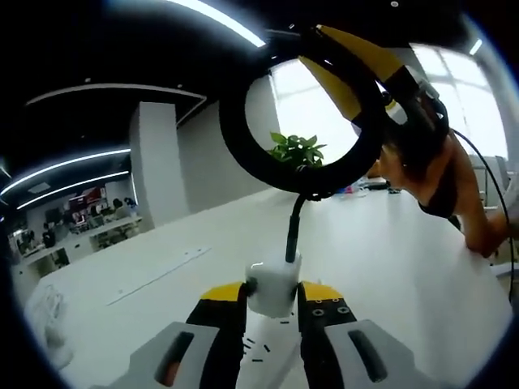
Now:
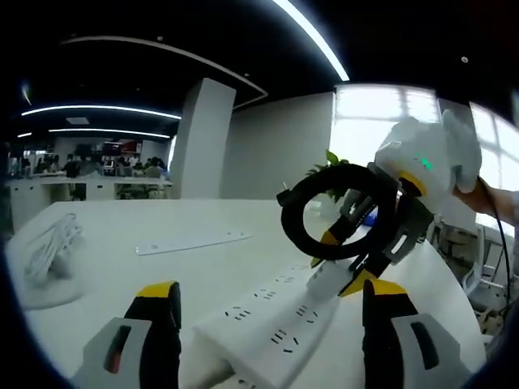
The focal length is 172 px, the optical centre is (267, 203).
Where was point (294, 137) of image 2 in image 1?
hidden
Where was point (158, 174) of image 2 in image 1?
[127, 212]
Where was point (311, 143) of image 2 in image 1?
[261, 130]
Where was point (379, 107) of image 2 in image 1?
hidden
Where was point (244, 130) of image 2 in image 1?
[193, 140]
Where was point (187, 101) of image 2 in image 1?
[131, 131]
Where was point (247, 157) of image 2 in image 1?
[205, 165]
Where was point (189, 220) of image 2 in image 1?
[152, 252]
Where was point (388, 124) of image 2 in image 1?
hidden
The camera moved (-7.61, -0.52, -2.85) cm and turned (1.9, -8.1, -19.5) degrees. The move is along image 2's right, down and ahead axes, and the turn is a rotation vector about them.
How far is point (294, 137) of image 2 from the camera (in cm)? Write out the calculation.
Same point in image 1: hidden, so can't triangulate
Depth by eye ≈ 265.3 cm
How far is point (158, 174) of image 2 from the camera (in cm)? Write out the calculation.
Same point in image 1: (127, 212)
Lens distortion: too large to triangulate
Depth by eye ≈ 263.0 cm
